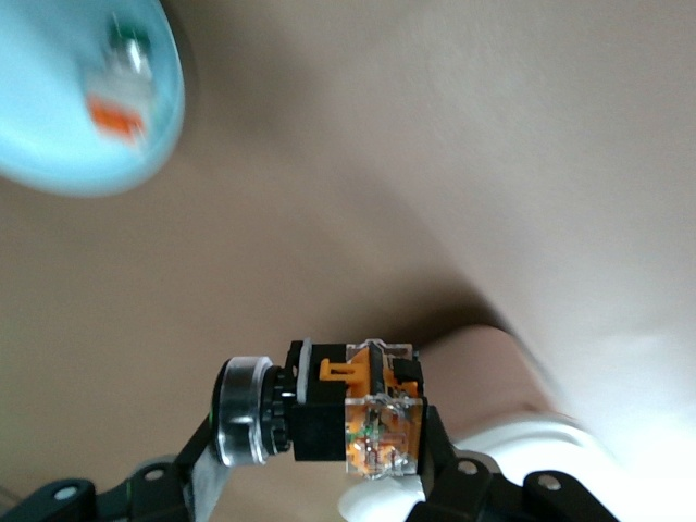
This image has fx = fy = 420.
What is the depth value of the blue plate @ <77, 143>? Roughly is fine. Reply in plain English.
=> The photo places the blue plate @ <77, 143> at a depth of 31 cm.
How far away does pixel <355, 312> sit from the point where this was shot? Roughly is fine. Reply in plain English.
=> The depth of pixel <355, 312> is 44 cm.
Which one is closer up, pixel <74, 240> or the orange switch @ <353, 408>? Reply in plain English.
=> Between pixel <74, 240> and the orange switch @ <353, 408>, the lens is nearest to the orange switch @ <353, 408>.
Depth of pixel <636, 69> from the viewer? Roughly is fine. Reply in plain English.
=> From the lens, pixel <636, 69> is about 31 cm away.
